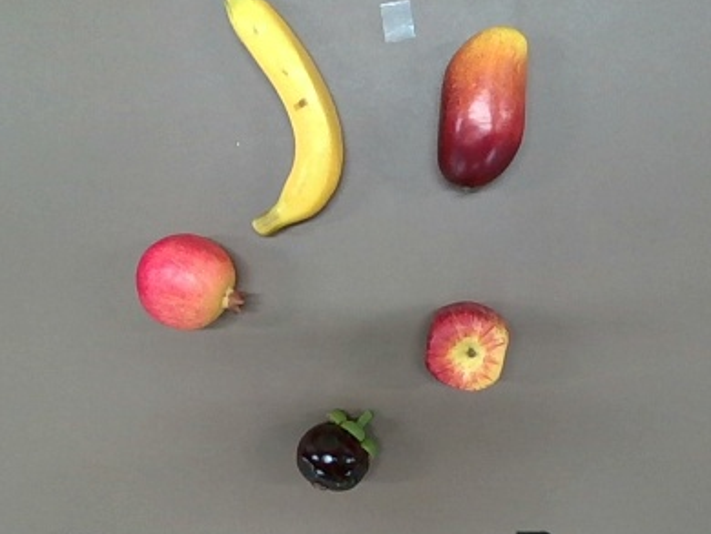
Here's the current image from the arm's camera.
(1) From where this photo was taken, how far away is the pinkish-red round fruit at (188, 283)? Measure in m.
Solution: 0.543 m.
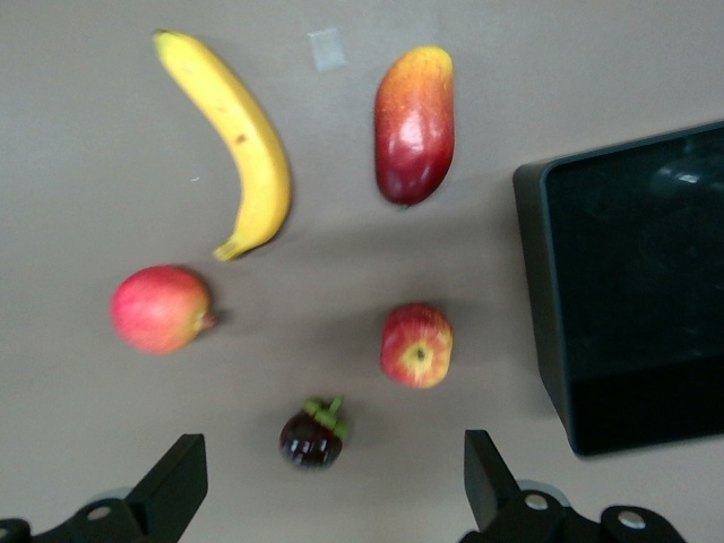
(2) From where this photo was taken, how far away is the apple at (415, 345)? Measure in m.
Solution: 0.370 m.
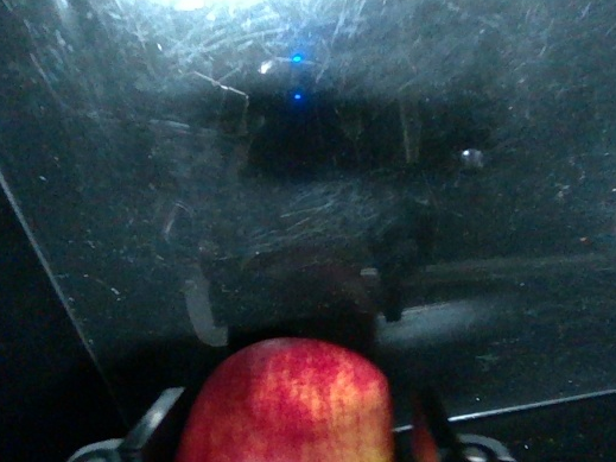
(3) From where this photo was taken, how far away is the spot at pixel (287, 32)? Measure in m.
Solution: 0.133 m.
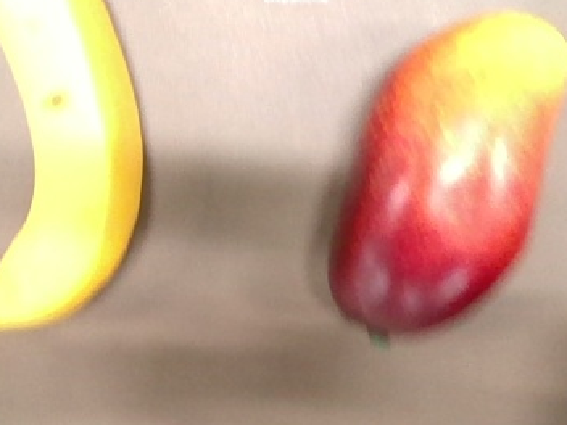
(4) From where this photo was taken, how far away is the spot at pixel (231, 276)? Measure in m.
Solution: 0.260 m.
